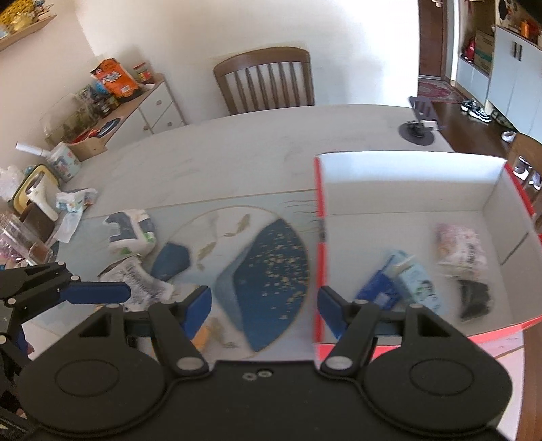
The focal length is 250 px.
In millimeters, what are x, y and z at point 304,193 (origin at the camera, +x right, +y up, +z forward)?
(62, 63, 401)

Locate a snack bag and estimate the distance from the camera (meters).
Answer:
(461, 244), 0.231 meters

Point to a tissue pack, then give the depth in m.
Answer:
(130, 231), 0.376 m

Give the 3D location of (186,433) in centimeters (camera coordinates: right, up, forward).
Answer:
(-1.5, -3.7, 3.5)

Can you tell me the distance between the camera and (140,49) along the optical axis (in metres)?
0.909

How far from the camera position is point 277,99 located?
1142mm

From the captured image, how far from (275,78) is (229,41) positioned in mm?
294

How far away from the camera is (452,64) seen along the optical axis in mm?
1729

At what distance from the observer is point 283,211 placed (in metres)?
0.387

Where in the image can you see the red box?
(320, 244)

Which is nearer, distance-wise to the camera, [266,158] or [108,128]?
[266,158]

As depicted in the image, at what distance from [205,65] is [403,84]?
39.26 inches

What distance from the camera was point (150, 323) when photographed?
82mm

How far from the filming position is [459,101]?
1.718 metres

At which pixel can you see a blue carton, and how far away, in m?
(403, 285), 0.238 m

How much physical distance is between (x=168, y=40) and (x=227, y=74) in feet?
1.184

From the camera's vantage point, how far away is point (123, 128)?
81.9 centimetres

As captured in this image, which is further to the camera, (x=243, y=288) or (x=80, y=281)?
(x=243, y=288)

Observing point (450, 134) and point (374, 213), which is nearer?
point (374, 213)

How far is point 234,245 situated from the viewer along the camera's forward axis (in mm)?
371

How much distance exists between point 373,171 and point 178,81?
122.7 cm
